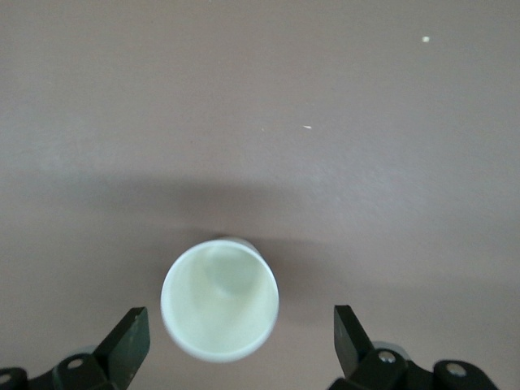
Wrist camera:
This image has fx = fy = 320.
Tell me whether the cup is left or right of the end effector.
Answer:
left
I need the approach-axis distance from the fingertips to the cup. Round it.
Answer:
11 cm
